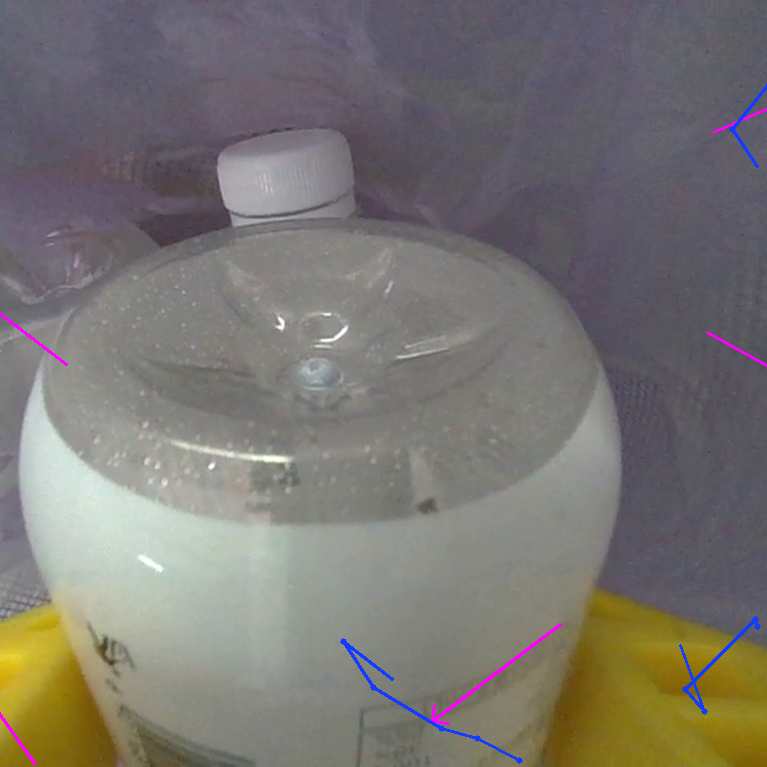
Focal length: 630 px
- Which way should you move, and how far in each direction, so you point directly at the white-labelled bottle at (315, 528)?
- left by 0.1 cm, up by 3.9 cm
